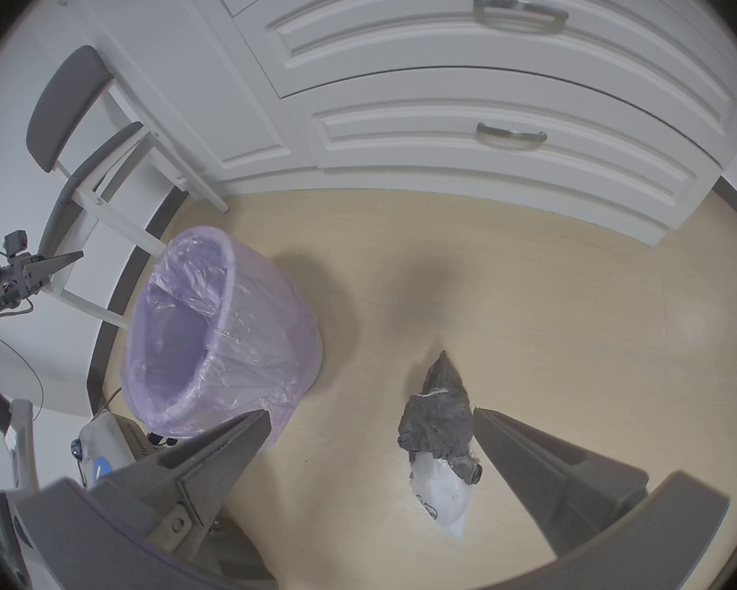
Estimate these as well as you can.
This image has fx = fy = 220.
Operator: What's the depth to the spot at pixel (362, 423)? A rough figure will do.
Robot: 32cm.
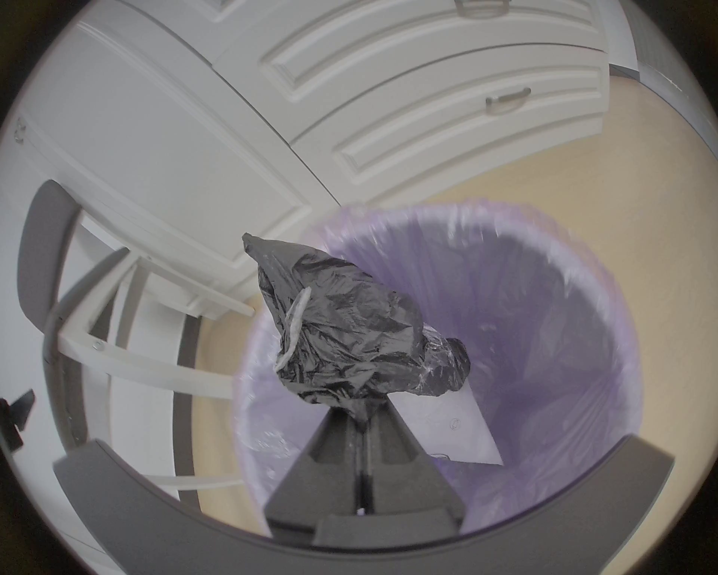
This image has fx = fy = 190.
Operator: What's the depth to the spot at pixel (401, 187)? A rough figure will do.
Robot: 38cm.
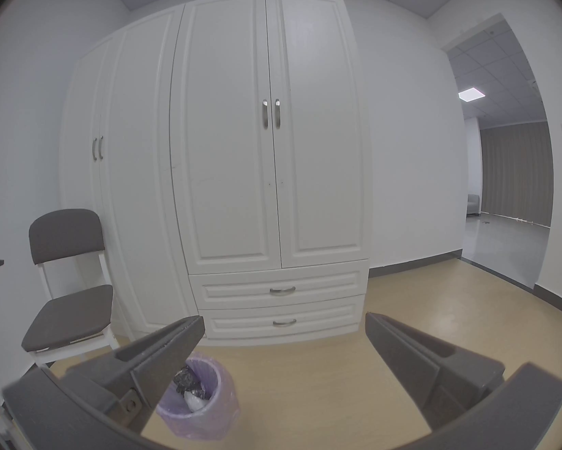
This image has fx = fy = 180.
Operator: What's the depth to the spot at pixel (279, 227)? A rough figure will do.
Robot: 68cm.
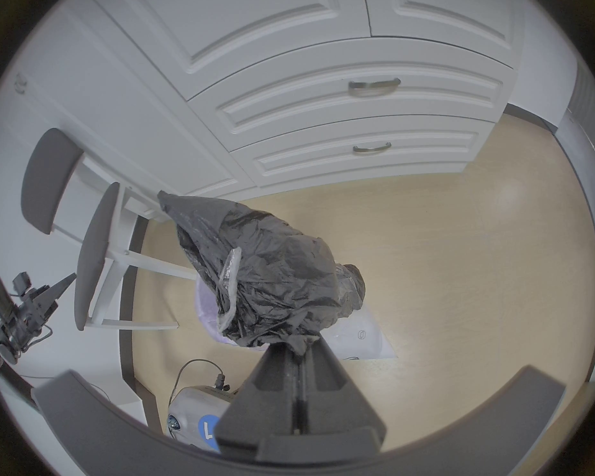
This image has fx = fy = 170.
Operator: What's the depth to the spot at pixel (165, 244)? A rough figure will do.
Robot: 81cm.
